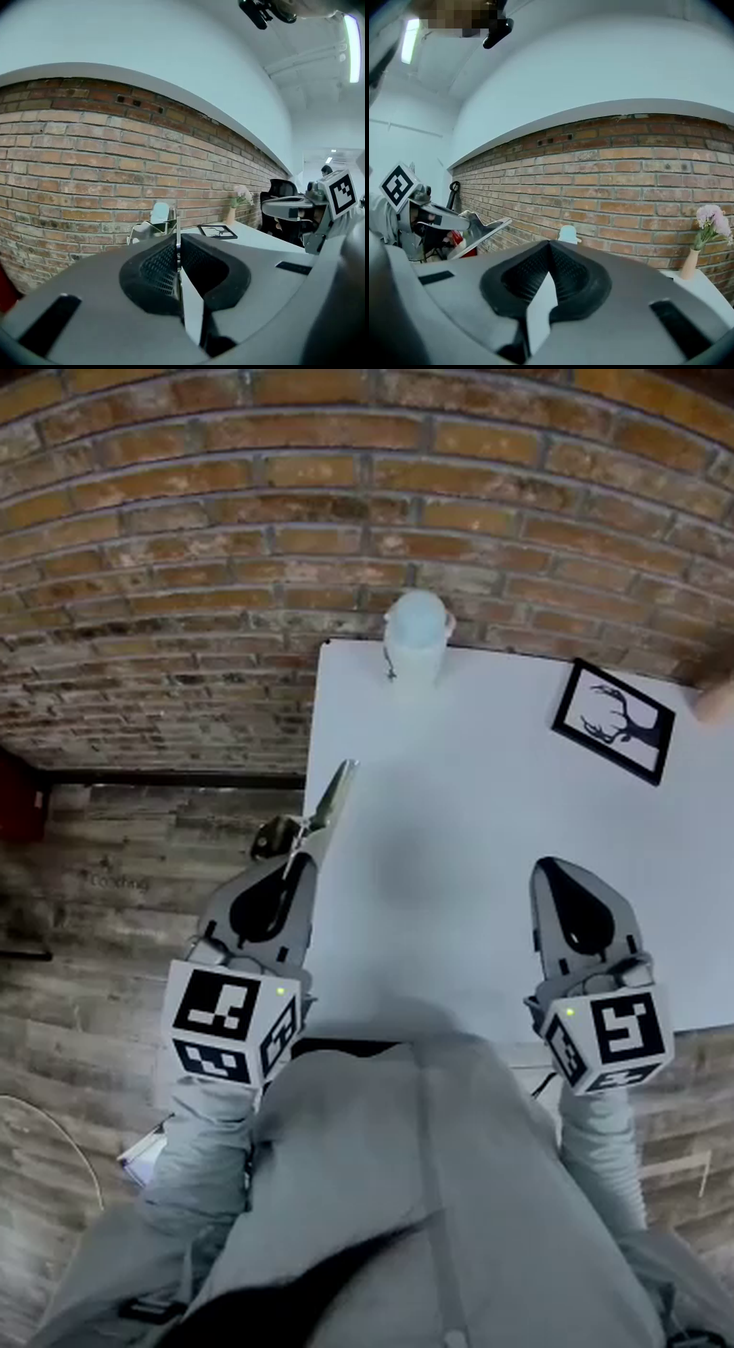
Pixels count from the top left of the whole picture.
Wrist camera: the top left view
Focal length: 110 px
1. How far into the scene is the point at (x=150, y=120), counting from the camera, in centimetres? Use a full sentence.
From the lens, the point at (x=150, y=120) is about 44.6 centimetres away.
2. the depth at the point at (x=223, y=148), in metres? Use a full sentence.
The distance between the lens and the point at (x=223, y=148) is 0.699 metres.
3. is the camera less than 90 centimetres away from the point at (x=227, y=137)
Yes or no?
Yes
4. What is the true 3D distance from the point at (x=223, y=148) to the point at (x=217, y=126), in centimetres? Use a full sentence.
Taking depth into account, the point at (x=223, y=148) and the point at (x=217, y=126) are 15.9 centimetres apart.
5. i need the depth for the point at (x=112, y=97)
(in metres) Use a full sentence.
The z-distance from the camera to the point at (x=112, y=97) is 0.344 metres.
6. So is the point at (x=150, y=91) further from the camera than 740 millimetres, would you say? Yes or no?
No
